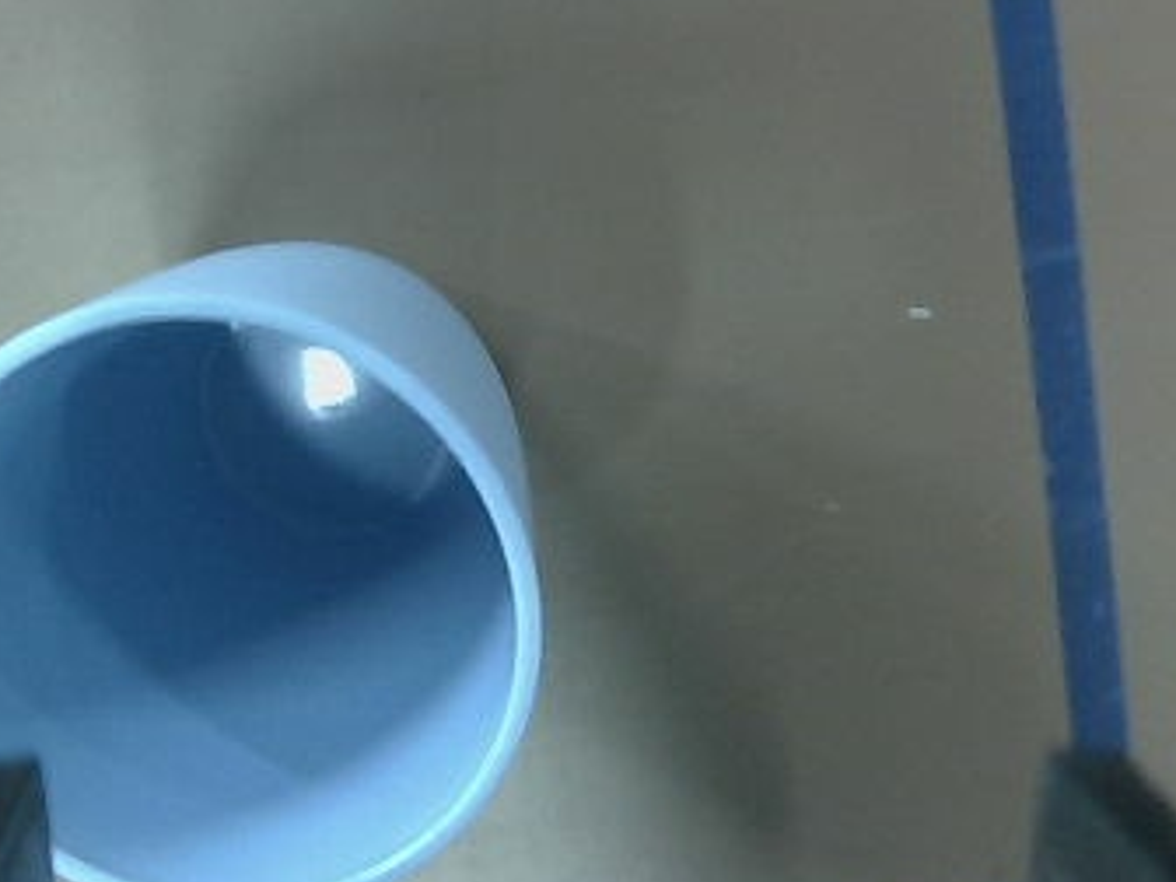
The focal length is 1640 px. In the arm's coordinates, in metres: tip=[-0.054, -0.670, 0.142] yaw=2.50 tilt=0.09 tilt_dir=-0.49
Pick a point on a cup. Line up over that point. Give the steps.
Cup: pixel (208, 565)
Spot straight below the gripper: (549, 681)
Error right in the image ≈ -0.060 m
Error up in the image ≈ -0.013 m (measured in the arm's xy plane; from this camera angle, the point appears above the landing spot)
Image right, in the arm's axes = (cos(yaw), sin(yaw)) = (cos(2.50), sin(2.50)) = (-0.801, 0.598)
Image up, in the arm's axes = (-sin(yaw), cos(yaw)) = (-0.598, -0.801)
Move = error right × image right + error up × image up = -0.060 × (-0.801, 0.598) + (-0.013) × (-0.598, -0.801) = (0.056, -0.025) m
Goal = tip + move = (-0.054, -0.670) + (0.056, -0.025) = (0.002, -0.695) m
Length of the move = √(0.056² + (-0.025)²) = 0.061 m
Already lined up (within 0.02 m)? 0.061 ≥ 0.02, so no
